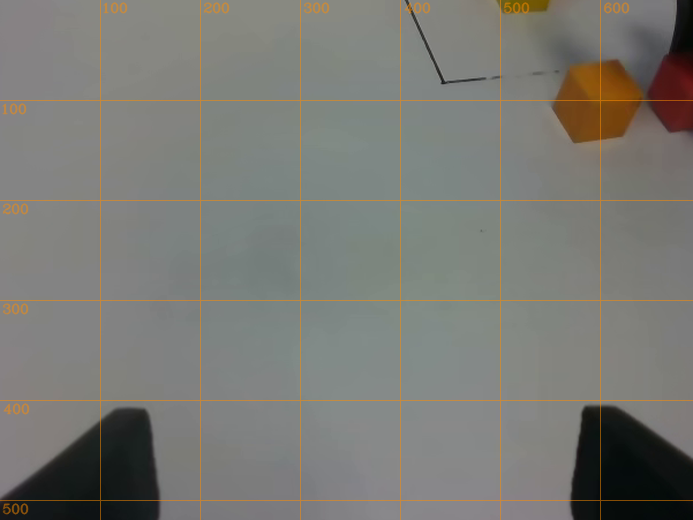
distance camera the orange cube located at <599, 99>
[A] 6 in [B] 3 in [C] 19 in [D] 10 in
C

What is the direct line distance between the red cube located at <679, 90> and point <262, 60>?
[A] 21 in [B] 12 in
B

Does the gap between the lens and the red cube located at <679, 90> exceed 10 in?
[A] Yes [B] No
A

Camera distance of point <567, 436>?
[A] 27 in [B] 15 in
B

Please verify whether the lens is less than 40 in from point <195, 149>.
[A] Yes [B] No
A

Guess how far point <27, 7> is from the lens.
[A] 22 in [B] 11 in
A

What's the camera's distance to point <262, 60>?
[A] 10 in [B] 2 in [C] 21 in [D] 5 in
C

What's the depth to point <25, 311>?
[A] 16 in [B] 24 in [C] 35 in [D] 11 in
A

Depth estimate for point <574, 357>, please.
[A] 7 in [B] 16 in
B

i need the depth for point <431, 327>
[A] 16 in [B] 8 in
A

